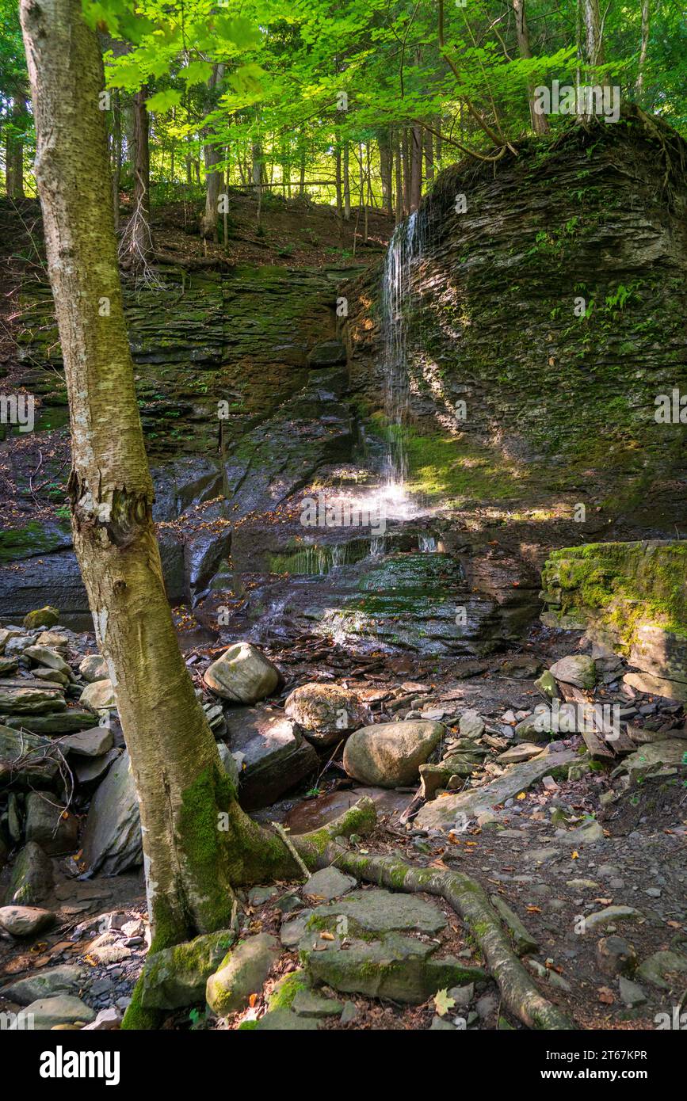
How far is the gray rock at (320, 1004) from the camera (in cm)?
213.5
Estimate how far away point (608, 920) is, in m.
2.428
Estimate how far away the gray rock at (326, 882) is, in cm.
302.1
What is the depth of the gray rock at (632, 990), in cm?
200.8
